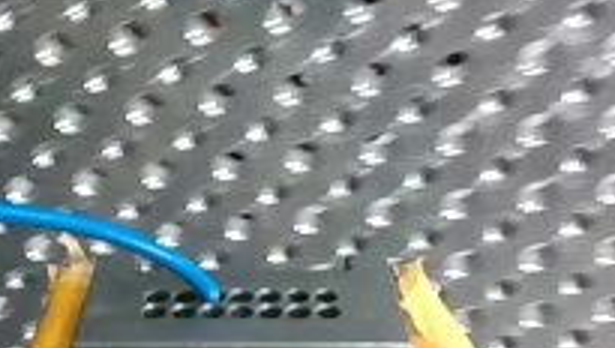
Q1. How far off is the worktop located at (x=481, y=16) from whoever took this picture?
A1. The worktop located at (x=481, y=16) sits about 22.3 cm away.

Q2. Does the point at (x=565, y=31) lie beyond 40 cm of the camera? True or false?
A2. false

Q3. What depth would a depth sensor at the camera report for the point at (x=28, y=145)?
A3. The depth is 24.2 cm.

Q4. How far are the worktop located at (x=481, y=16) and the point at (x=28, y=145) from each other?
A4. The distance is about 12.3 cm.

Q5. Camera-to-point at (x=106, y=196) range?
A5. Roughly 25.0 cm.

